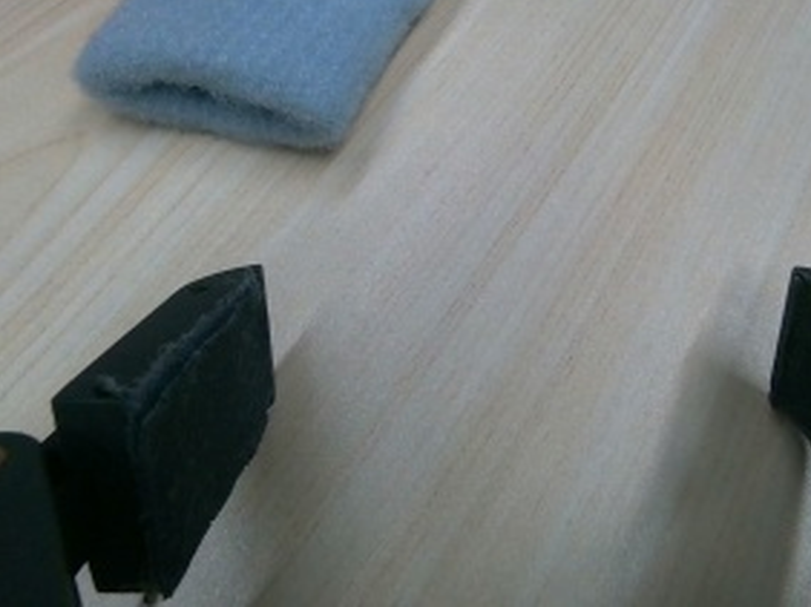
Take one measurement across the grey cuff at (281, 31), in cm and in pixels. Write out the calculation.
Real size ≈ 6.0 cm
Endpoints: (96, 31), (406, 31)
Size in the image = 406 - 96 = 310 px
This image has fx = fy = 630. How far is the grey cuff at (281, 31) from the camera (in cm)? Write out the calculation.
Distance from the camera = focal length · real size / size in the image = 630 · 6.0 / 310 = 12.2 cm
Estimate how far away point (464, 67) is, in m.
0.14
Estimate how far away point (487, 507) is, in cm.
9.5
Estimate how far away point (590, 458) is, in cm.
9.8
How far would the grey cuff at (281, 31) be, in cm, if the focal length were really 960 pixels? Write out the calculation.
Distance from the camera = focal length · real size / size in the image = 960 · 6.0 / 310 = 18.6 cm
